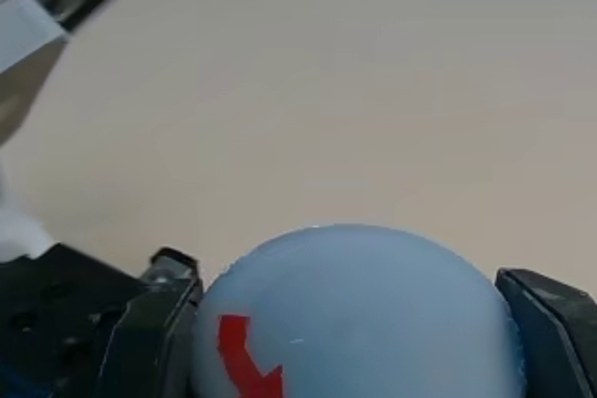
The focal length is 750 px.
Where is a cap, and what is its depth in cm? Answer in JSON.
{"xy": [349, 361], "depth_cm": 10.7}
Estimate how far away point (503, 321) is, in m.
0.114
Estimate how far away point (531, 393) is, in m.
0.111
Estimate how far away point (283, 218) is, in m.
0.418
